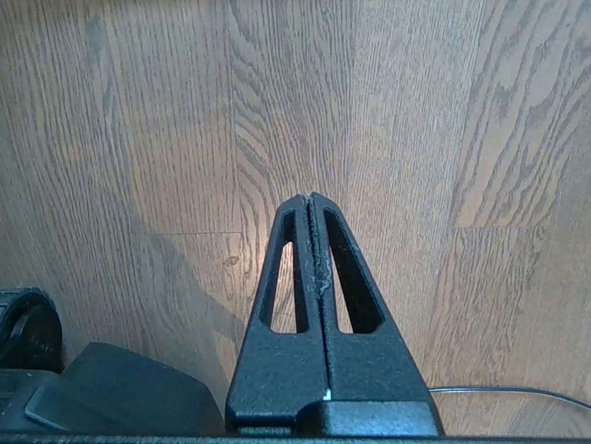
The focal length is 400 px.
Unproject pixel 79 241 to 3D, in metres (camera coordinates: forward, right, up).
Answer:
(0.481, -0.270, -0.024)

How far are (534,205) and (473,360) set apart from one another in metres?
0.23

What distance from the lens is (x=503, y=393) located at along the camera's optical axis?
0.60m

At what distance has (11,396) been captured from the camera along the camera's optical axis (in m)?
0.32

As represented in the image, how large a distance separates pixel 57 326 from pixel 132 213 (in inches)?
7.48

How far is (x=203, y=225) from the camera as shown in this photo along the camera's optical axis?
476 mm

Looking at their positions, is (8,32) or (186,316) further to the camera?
(186,316)

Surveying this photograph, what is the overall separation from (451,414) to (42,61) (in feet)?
2.35

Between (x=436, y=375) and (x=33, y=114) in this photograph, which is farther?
(x=436, y=375)

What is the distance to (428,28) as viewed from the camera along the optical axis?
0.40m

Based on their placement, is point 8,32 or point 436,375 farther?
point 436,375

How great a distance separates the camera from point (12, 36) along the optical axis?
38.4cm

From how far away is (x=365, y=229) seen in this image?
0.48 m

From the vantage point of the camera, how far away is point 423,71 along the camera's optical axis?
16.35 inches

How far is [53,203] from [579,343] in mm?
726

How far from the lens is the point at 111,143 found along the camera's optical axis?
43.3 centimetres

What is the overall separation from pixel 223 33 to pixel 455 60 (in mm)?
238

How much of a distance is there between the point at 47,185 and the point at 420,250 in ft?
1.49

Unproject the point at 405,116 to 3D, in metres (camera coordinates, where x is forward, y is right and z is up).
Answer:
(0.432, 0.117, 0.113)

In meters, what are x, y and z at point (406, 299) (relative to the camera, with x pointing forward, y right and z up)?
(0.525, 0.144, -0.101)

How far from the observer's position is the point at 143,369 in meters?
0.48
